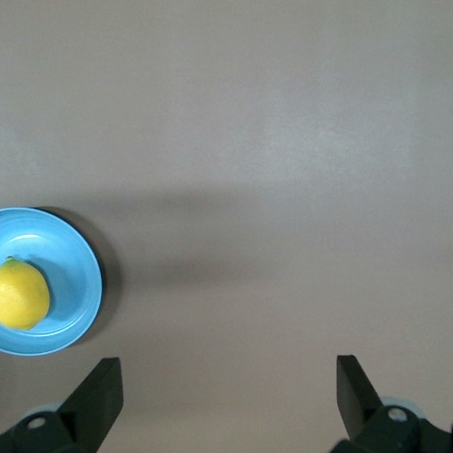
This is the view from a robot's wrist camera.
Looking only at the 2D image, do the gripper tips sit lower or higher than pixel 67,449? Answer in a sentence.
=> In the 2D image, the gripper tips appear higher than pixel 67,449.
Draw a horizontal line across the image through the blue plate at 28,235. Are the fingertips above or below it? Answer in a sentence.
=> In the image, the fingertips are below the blue plate at 28,235.
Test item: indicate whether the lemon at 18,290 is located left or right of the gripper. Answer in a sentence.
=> The answer is left.
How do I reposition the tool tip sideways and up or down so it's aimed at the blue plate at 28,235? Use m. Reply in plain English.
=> Needs 0.280m to the left and 0.014m up to point at the blue plate at 28,235.
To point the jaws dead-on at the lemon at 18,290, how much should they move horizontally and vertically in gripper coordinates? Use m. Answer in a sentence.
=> The in-plane displacement from the gripper axis to the lemon at 18,290 amounts to 0.268m to the left and 0.045m down.
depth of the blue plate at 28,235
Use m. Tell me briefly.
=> 0.473m, roughly.
